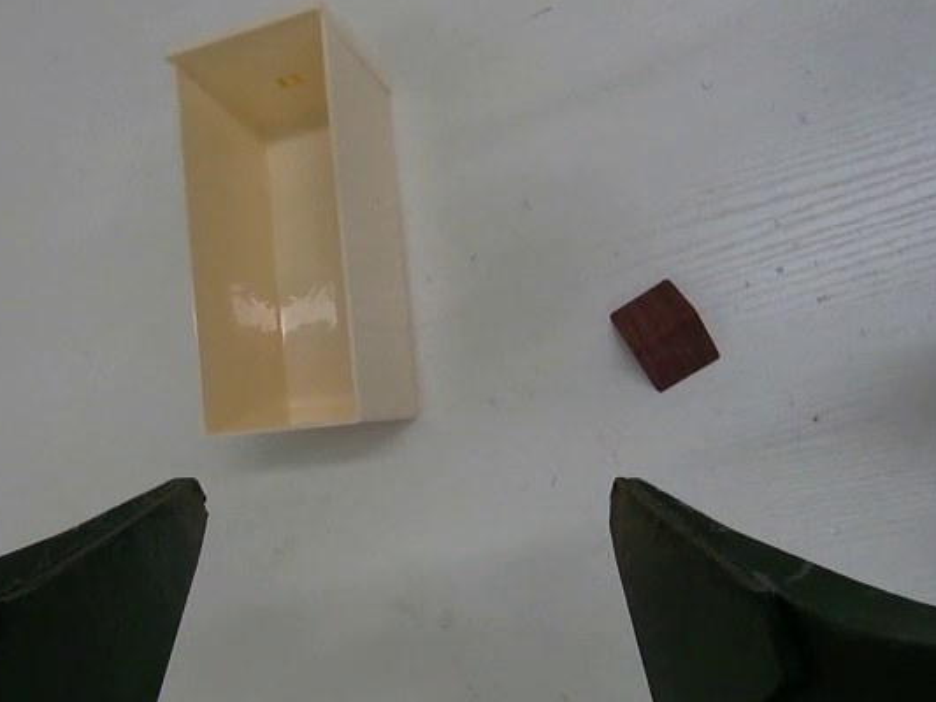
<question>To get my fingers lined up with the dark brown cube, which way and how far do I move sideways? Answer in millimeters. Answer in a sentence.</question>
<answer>The sideways correction needed to align the end effector with the dark brown cube is 102 millimetres to the right.</answer>
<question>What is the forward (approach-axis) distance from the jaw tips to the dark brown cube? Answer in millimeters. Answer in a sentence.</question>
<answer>Along the tool axis, the dark brown cube sits beyond the tool tip by 123 millimetres.</answer>
